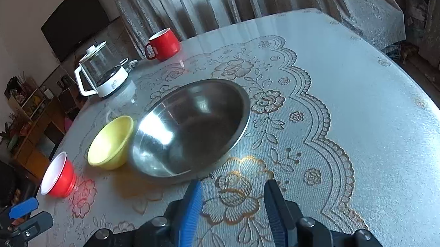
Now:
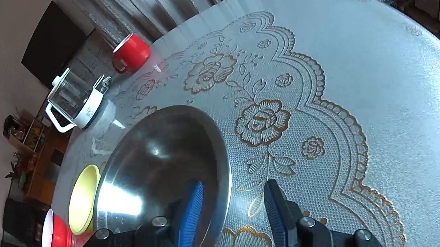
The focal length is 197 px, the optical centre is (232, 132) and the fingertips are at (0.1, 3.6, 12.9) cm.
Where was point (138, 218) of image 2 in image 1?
[167, 150]
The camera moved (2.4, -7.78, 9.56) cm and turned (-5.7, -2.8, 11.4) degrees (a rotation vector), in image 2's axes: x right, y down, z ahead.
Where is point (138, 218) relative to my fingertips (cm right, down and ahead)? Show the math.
In image 1: (167, 150)
Lens distortion: too large to triangulate
Depth by eye ≈ 18.4 cm
Right of the camera ≈ -10.5 cm
Down from the camera ≈ 9.5 cm
From the fingertips = (right, down, depth) - fingertips = (-10.5, 9.5, 18.4) - (0.1, 3.6, 12.9) = (-10.6, 5.9, 5.5) cm
Between the fingers? no
